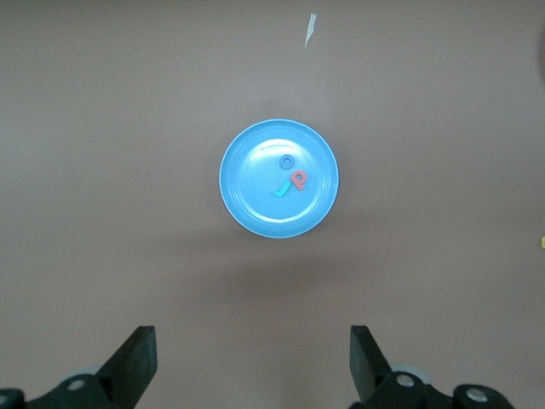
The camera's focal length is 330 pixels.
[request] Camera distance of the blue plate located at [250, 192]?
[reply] 56.6 cm
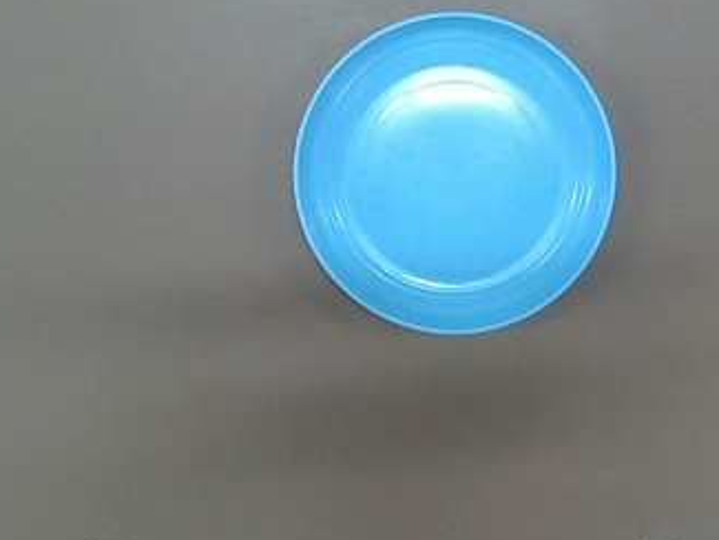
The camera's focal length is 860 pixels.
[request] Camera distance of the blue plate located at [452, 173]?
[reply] 53.7 cm
